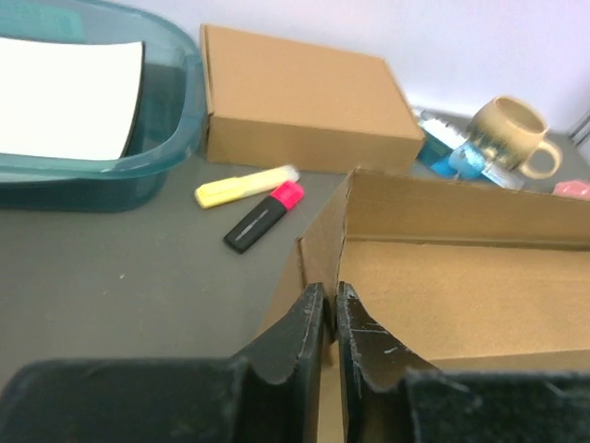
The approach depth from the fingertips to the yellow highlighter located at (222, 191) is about 21.2 cm.
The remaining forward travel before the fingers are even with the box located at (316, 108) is 32.8 cm.
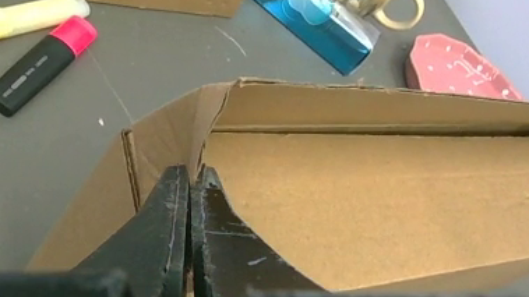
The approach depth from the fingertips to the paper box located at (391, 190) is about 4.0 cm.
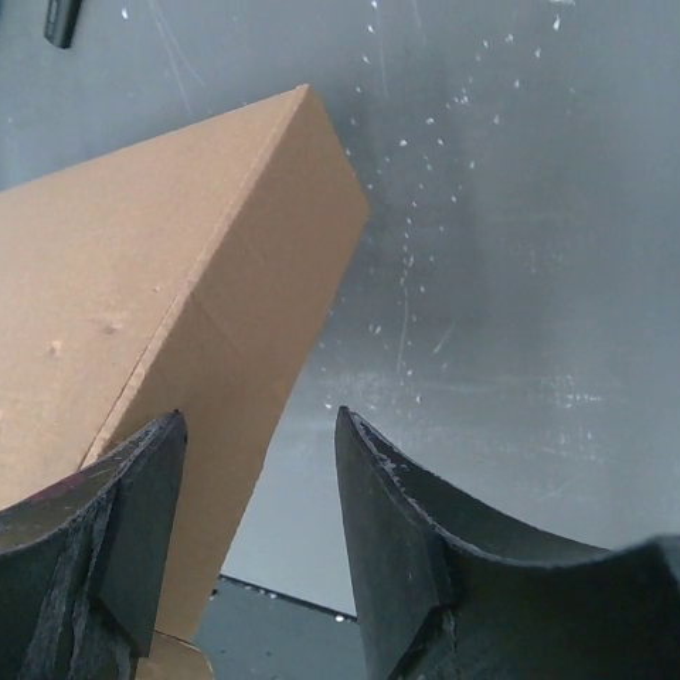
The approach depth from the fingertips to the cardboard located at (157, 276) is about 4.9 cm.
